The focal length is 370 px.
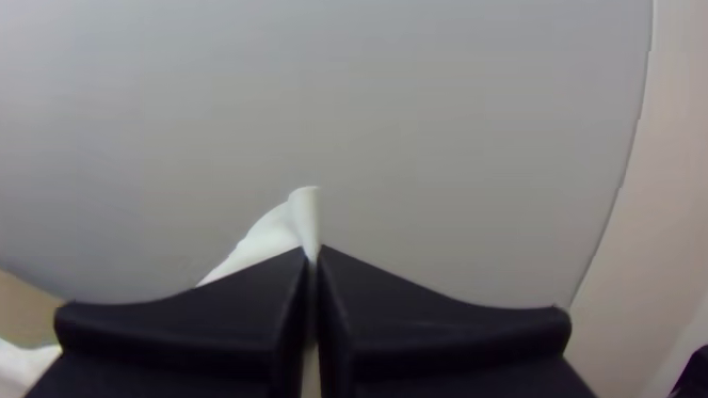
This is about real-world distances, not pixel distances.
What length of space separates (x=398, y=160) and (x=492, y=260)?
10.55 inches

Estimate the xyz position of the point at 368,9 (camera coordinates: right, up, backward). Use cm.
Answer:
(2.4, 25.5, -44.8)

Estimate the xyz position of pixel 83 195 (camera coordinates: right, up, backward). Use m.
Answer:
(-0.439, -0.007, -0.483)

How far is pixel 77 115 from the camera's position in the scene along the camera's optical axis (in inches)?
17.29

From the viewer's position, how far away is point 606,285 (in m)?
0.694

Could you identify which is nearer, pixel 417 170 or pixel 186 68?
pixel 186 68

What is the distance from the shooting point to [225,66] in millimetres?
451

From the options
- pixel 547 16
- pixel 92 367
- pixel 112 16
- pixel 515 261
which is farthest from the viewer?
pixel 515 261

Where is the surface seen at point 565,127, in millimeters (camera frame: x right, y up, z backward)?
(372, 113, -554)

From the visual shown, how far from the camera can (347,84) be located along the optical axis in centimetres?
48.3

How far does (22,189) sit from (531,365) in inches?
29.21

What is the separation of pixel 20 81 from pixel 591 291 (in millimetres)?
1207

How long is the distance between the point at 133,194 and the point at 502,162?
23.07 inches

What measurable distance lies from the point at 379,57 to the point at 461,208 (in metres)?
0.270

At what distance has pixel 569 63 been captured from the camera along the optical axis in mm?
513

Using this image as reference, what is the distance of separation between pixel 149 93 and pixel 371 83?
1.043 ft

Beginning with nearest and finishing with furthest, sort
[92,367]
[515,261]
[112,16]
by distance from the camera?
[92,367]
[112,16]
[515,261]

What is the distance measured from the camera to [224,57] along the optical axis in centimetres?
44.7

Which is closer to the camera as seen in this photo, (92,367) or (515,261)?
(92,367)

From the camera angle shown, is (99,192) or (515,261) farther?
(515,261)

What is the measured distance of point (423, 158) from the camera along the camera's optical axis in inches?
21.10

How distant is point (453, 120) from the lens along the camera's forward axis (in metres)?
0.521

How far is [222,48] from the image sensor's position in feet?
1.451
